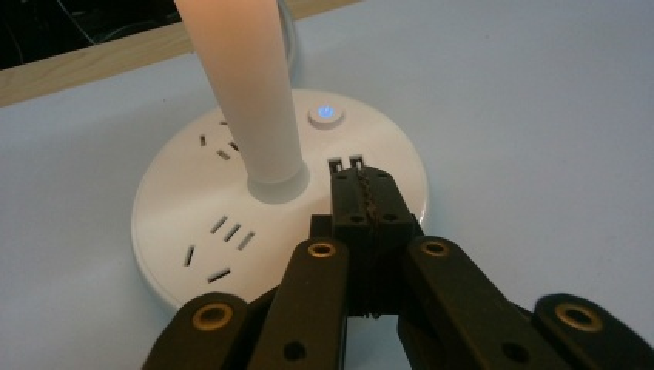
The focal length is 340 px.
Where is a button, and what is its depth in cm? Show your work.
Location: (326, 113)
Opposite edges: (309, 116), (343, 116)
Span in pixels = 343 - 309 = 34 px
True span ≈ 1.5 cm
Distance = focal length · true span / span in pixels = 340 · 1.5 / 34 = 15.0 cm
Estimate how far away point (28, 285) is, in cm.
14.3
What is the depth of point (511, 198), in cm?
15.6
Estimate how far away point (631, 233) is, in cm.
14.2
